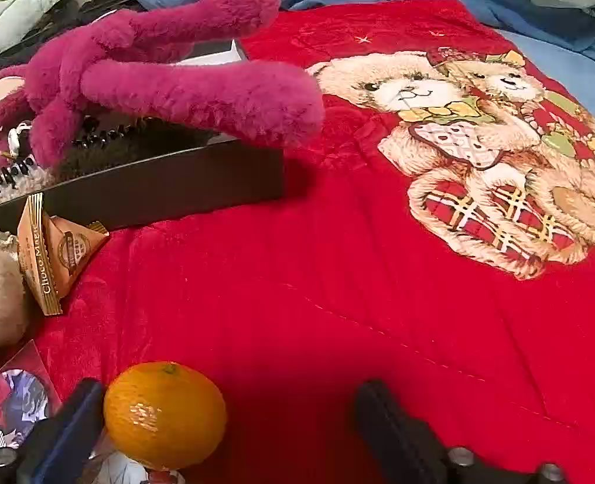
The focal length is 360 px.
Question: Depth of the surface at (385, 0) from the viewer? In millimetres, please. Leave out the unit.
Answer: 498

Question: Which is farther out, the red blanket located at (349, 285) or the dark box located at (174, 183)?
Answer: dark box

Question: Say which is more distant from the camera: the surface at (154, 36) or the magenta plush located at (193, 94).
Answer: surface at (154, 36)

